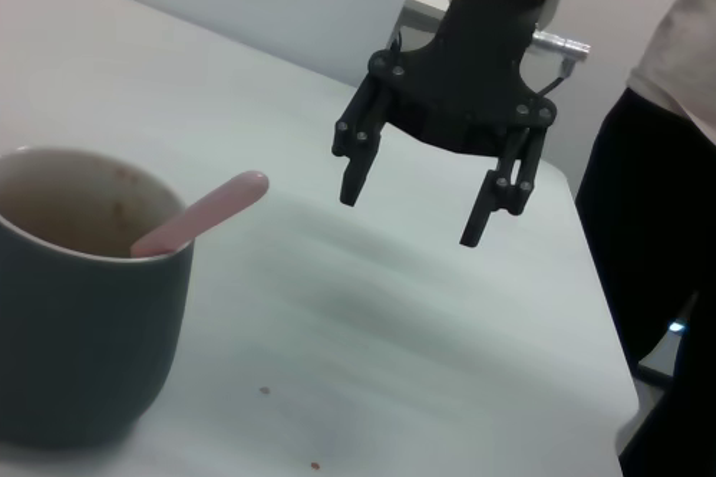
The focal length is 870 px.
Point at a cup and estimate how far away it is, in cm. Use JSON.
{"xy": [52, 329], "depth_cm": 28.1}
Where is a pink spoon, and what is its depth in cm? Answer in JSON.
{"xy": [246, 187], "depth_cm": 27.0}
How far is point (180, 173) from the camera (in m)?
0.55
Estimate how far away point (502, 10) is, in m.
0.43
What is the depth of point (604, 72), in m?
1.91
